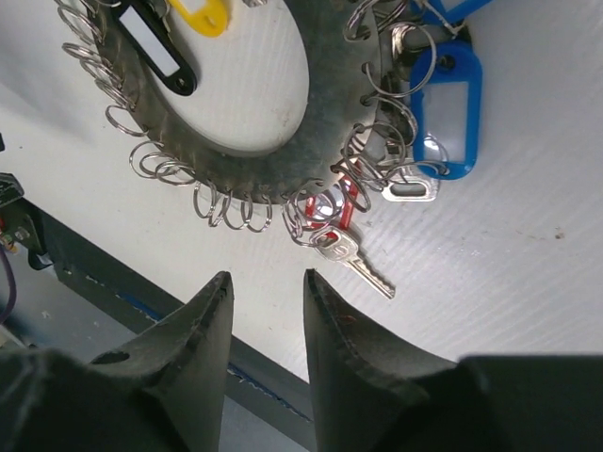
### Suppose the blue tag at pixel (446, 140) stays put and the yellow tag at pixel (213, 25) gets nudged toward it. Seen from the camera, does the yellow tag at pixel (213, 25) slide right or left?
right

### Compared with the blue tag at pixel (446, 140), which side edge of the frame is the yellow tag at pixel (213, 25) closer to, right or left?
left

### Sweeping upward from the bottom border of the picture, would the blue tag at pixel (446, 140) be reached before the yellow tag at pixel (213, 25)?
yes

